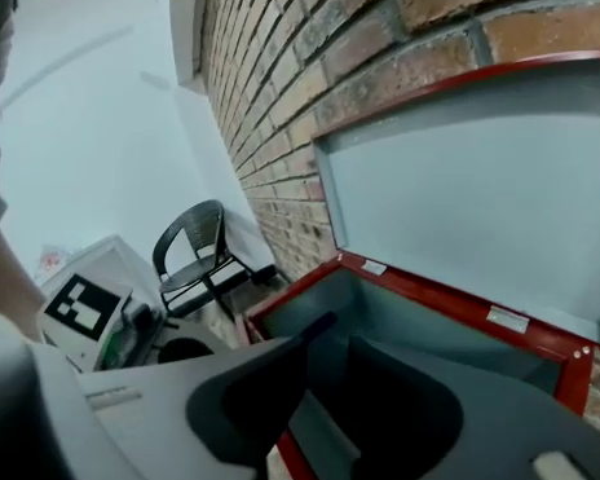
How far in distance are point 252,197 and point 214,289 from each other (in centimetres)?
50.4

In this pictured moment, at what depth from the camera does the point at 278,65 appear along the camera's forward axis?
306 mm

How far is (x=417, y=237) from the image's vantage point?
19.0 cm

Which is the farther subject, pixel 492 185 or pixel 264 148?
pixel 264 148

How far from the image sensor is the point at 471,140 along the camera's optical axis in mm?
113

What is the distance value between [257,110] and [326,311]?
53.1 centimetres

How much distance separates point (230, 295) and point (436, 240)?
1484 mm

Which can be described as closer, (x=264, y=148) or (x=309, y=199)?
(x=309, y=199)

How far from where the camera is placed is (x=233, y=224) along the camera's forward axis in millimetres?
1284

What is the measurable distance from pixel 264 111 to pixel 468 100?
467 mm

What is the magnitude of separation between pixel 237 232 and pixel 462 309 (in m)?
1.305

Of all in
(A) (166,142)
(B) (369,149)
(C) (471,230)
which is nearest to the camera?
(C) (471,230)

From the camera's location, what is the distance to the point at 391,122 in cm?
18.0

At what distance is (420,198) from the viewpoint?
0.175m

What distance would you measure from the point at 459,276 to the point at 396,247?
3.31 inches

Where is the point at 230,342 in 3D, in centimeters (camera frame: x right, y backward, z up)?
(-38.3, -96.7, -54.2)

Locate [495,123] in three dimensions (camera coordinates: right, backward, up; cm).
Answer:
(14.4, -9.0, 9.1)

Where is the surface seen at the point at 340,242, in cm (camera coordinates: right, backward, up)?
(6.9, -32.4, -0.4)

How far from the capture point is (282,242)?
3.022ft

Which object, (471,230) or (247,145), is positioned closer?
(471,230)

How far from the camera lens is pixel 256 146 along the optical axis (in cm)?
61.7

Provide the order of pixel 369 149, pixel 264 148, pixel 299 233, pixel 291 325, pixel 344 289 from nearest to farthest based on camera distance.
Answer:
pixel 369 149 → pixel 291 325 → pixel 344 289 → pixel 264 148 → pixel 299 233

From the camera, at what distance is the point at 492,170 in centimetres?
10.4
